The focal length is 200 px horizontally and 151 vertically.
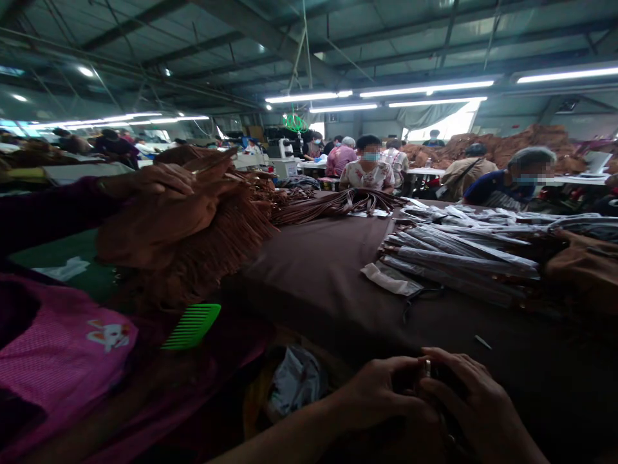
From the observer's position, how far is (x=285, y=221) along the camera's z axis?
90.8cm

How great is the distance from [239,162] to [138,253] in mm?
6498

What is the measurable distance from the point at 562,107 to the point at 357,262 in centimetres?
990.8

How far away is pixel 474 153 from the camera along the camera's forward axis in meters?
1.701

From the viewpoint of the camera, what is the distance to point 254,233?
1.480 ft

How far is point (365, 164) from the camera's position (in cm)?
157.9

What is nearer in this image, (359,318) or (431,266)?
(359,318)

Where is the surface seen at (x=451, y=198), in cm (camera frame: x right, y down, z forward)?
(160.4, -49.8, 200.7)

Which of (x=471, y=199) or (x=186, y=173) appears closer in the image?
(x=186, y=173)

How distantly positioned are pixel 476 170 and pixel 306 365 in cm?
244.8

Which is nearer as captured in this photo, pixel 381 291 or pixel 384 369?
pixel 384 369

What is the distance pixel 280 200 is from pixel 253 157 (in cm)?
573.1

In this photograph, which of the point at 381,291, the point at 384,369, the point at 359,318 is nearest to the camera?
the point at 384,369

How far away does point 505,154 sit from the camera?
2.261 m

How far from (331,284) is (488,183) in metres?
1.432

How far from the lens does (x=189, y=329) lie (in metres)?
0.474

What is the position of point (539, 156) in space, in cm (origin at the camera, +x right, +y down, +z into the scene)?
(130.5, -57.0, 91.1)

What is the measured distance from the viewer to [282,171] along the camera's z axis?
3162 millimetres

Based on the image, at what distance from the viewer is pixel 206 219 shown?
16.09 inches

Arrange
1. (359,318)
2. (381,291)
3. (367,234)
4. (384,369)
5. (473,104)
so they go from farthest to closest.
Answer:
(473,104), (367,234), (381,291), (359,318), (384,369)

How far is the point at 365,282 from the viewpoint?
0.494 meters

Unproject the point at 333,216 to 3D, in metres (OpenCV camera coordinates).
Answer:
(0.121, -0.096, 0.938)

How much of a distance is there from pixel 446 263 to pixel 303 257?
39.7cm
